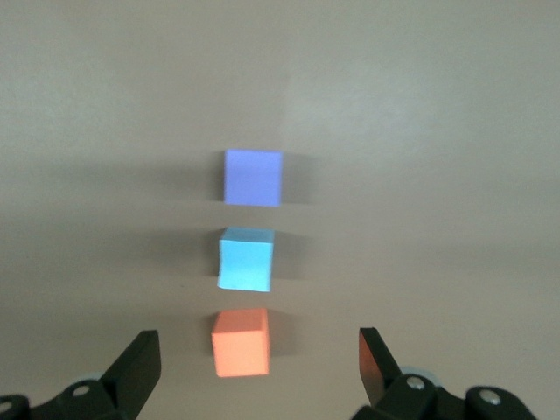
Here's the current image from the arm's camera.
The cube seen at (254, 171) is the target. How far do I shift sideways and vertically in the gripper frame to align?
left 1.7 centimetres, then up 7.9 centimetres

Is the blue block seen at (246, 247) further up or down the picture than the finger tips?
up

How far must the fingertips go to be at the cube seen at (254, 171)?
22.1 centimetres

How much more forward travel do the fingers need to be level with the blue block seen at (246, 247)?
21.7 centimetres

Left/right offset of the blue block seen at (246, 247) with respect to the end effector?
left 2.7 centimetres

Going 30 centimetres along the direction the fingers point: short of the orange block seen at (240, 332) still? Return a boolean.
false

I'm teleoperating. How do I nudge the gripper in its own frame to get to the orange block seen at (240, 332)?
left 3.8 centimetres, then down 11.5 centimetres, then forward 23.3 centimetres

